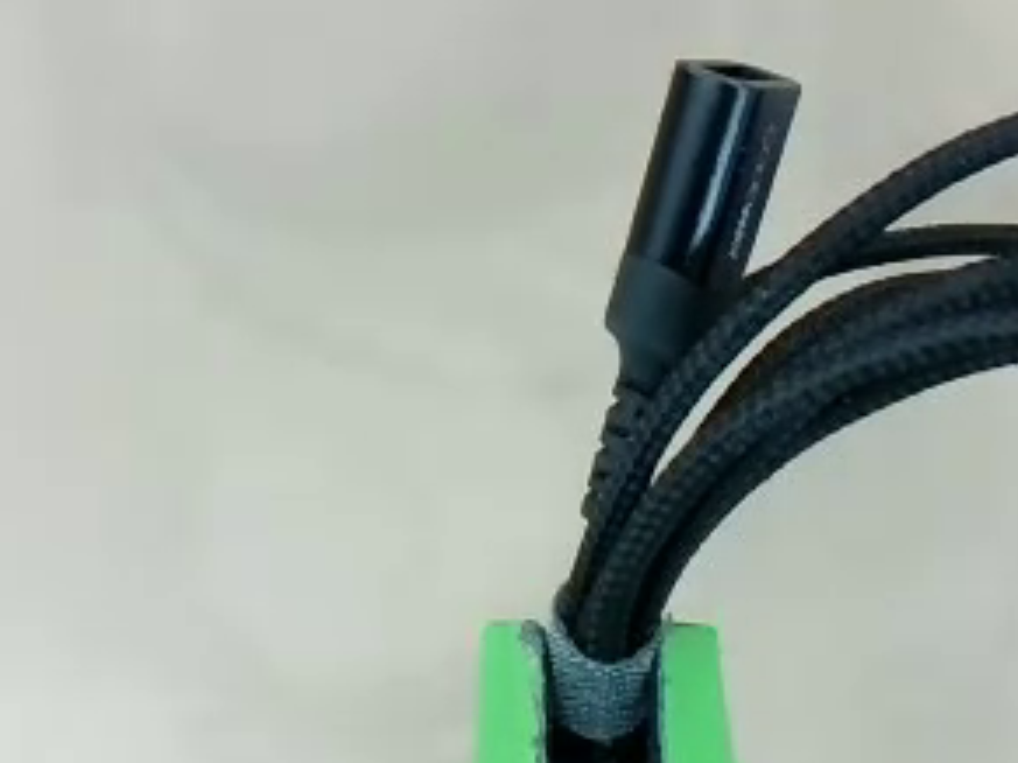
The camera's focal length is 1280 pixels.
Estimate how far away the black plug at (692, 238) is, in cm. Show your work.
Actual size ≈ 3.4 cm
Endpoints: (649, 390), (741, 67)
Size in pixels = sqrt((741 - 649)^2 + (390 - 67)^2) = 336 px
Depth = focal length * actual size / size in pixels = 1280 * 3.4 / 336 = 13.0 cm
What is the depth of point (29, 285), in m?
0.261
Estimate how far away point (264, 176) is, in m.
0.255
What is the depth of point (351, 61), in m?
0.248
